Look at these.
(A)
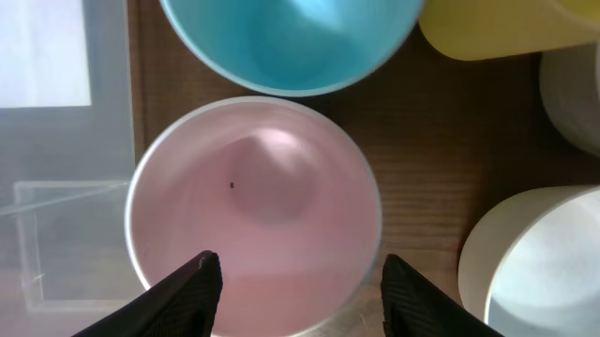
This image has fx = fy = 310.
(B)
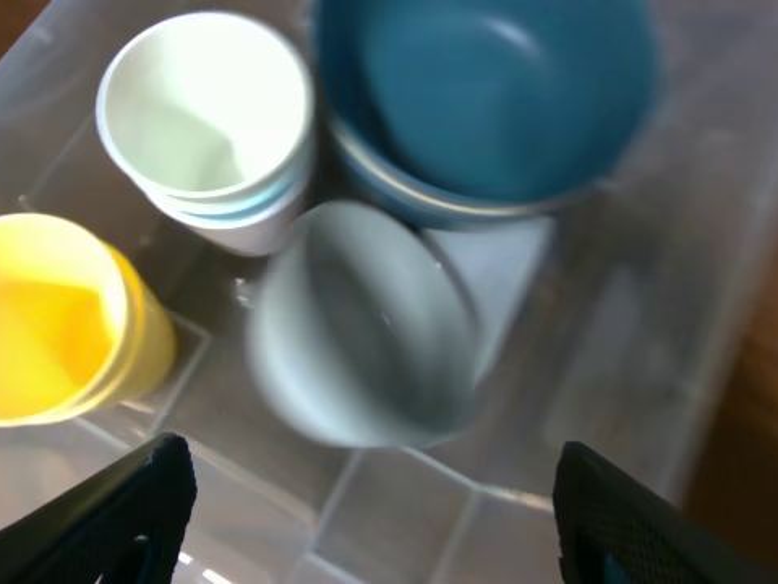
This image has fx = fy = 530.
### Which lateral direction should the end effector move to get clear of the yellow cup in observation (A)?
Left

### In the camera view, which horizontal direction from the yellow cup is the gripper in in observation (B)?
Right

